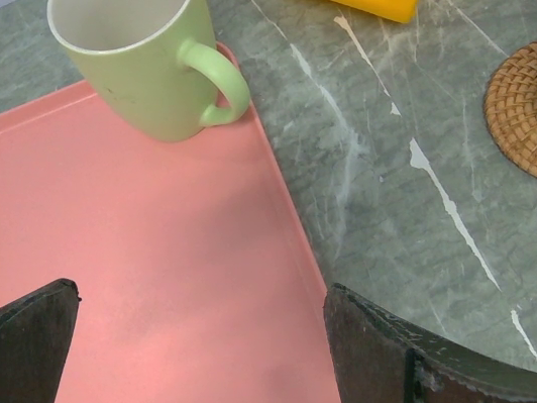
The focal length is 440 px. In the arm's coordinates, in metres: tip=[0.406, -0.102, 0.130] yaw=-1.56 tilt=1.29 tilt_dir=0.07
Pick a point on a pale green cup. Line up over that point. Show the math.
Pale green cup: pixel (152, 85)
Going straight down, the gripper lands at: (244, 341)
Error right in the picture: about -0.036 m
Error up in the picture: about 0.121 m
Picture right, in the arm's axes = (cos(yaw), sin(yaw)) = (cos(-1.56), sin(-1.56)) = (0.011, -1.000)
Picture up, in the arm's axes = (-sin(yaw), cos(yaw)) = (1.000, 0.011)
Move = error right * picture right + error up * picture up = -0.036 * (0.011, -1.000) + 0.121 * (1.000, 0.011) = (0.121, 0.037) m
Goal = tip + move = (0.406, -0.102) + (0.121, 0.037) = (0.527, -0.065) m
Length of the move = sqrt(0.121^2 + 0.037^2) = 0.127 m
Already lined up (within 0.02 m)? 0.127 >= 0.02, so no
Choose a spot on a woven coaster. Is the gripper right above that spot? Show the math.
Woven coaster: pixel (533, 147)
Going straight down, the gripper lands at: (244, 341)
Error right in the picture: about 0.170 m
Error up in the picture: about 0.103 m
Picture right, in the arm's axes = (cos(yaw), sin(yaw)) = (cos(-1.56), sin(-1.56)) = (0.011, -1.000)
Picture up, in the arm's axes = (-sin(yaw), cos(yaw)) = (1.000, 0.011)
Move = error right * picture right + error up * picture up = 0.170 * (0.011, -1.000) + 0.103 * (1.000, 0.011) = (0.105, -0.169) m
Goal = tip + move = (0.406, -0.102) + (0.105, -0.169) = (0.511, -0.271) m
Length of the move = sqrt(0.105^2 + (-0.169)^2) = 0.199 m
Lined up (within 0.02 m)? 0.199 >= 0.02, so no
